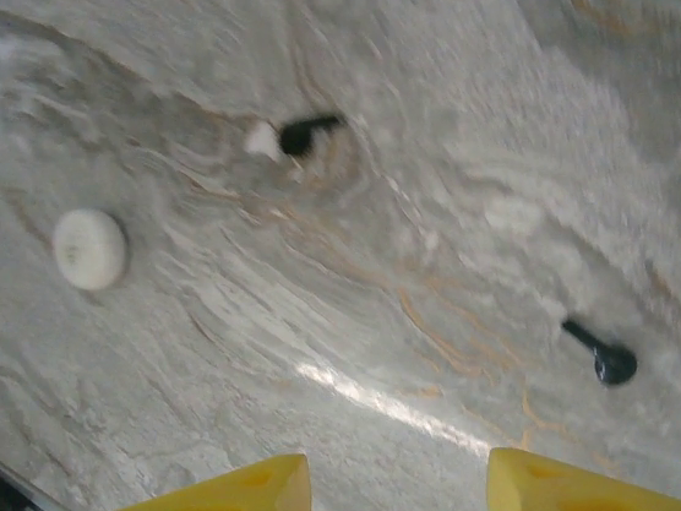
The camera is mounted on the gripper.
- If the small white round puck @ column 88, row 240 and the black earbud @ column 614, row 363 swapped places, would the small white round puck @ column 88, row 240 end up farther from the camera than it is now?
- No
- If this photo were rotated a full 360 degrees, would the black earbud @ column 614, row 363 end up to the left or right of the small white round puck @ column 88, row 240?
- Right
- Someone says the small white round puck @ column 88, row 240 is nearer to the camera than the black earbud @ column 614, row 363. Are they right?
- No
- Splitting the picture with one vertical line so the small white round puck @ column 88, row 240 and the black earbud @ column 614, row 363 land on different sides, which side gets the black earbud @ column 614, row 363: left or right?
- Right
